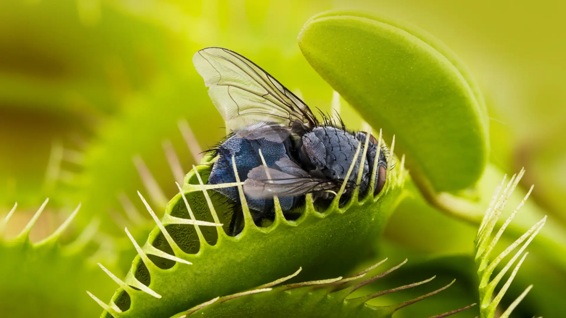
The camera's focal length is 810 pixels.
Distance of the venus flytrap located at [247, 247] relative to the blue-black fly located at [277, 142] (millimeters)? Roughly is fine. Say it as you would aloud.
ten millimetres
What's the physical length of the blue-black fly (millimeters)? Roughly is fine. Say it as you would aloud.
fourteen millimetres
